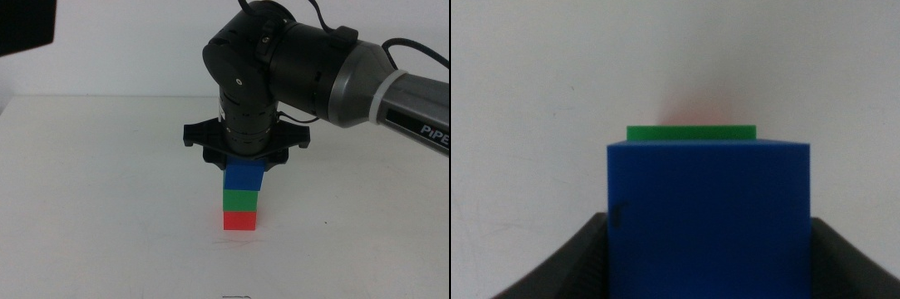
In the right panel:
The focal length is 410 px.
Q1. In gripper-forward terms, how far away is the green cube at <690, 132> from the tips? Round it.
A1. Approx. 14 centimetres.

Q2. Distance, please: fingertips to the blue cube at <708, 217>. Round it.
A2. I estimate 2 centimetres.

